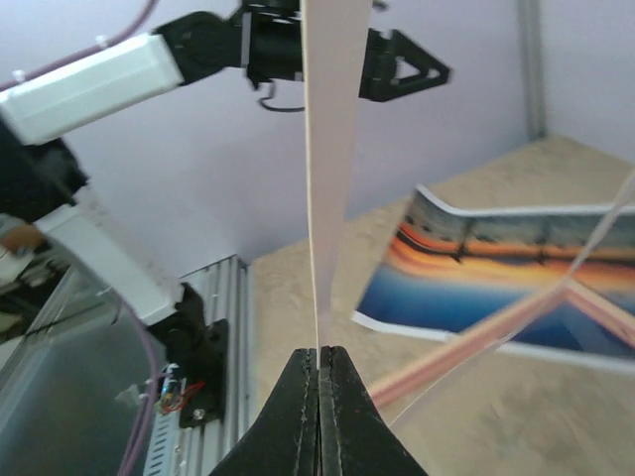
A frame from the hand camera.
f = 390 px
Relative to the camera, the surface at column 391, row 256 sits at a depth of 0.688m.
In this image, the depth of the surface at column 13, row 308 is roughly 1.255m.
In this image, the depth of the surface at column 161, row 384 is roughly 0.637m.
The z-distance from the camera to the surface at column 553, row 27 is 0.700m.
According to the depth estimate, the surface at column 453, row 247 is 0.650m from the camera.
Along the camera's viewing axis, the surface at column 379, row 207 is 0.837m out.
